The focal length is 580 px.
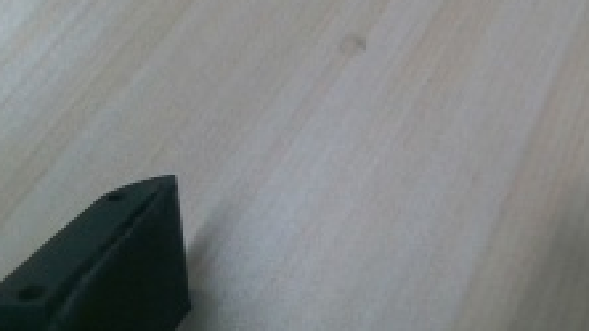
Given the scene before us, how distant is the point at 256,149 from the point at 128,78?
0.112ft

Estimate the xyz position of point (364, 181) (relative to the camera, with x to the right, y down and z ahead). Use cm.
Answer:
(1.4, 0.3, 11.4)

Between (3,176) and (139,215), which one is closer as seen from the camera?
(139,215)

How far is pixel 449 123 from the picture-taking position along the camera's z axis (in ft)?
0.390

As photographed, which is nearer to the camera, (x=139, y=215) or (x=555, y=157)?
(x=139, y=215)

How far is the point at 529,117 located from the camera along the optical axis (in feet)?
0.388

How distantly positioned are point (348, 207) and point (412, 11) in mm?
52

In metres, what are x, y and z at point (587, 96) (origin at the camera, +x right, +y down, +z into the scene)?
(0.064, -0.015, 0.119)

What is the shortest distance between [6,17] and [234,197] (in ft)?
0.239

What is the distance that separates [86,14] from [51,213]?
0.050 meters

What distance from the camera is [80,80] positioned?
131 mm

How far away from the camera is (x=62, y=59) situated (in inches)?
5.27

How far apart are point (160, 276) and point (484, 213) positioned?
6.2 cm

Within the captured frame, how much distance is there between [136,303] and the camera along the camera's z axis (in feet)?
0.251

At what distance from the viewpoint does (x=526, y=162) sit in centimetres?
11.3

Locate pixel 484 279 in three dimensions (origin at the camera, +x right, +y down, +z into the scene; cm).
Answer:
(3.5, 2.1, 10.3)

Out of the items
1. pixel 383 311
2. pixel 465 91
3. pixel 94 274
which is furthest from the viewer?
pixel 465 91

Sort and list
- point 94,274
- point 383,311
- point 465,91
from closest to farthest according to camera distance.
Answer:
point 94,274 < point 383,311 < point 465,91

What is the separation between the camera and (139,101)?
127mm

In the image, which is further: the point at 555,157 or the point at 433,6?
the point at 433,6

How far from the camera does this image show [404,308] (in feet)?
0.335

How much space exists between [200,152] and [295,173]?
0.020 metres

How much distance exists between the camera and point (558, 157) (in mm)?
113
